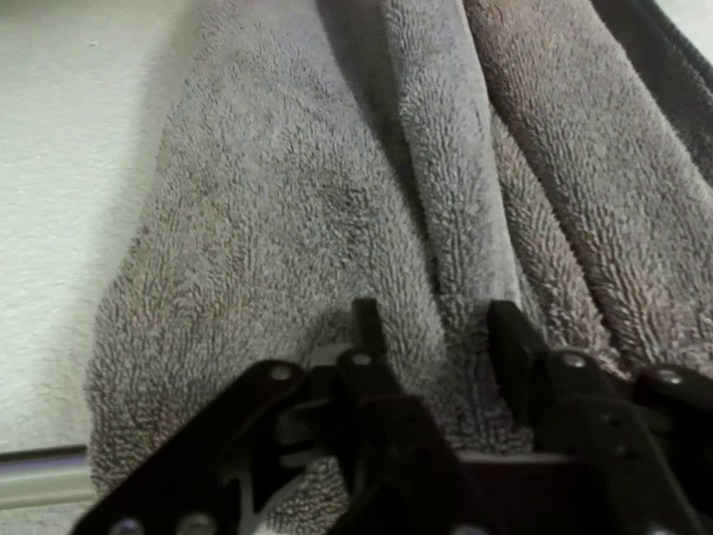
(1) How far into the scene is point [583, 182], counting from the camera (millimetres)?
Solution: about 195 millimetres
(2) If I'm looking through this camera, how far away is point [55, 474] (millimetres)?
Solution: about 183 millimetres
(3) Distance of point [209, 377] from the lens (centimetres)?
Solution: about 16.6 centimetres
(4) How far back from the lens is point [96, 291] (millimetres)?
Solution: about 361 millimetres
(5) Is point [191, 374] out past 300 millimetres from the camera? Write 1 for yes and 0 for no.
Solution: 0
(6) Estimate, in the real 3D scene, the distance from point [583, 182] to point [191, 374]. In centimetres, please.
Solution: about 14.8 centimetres
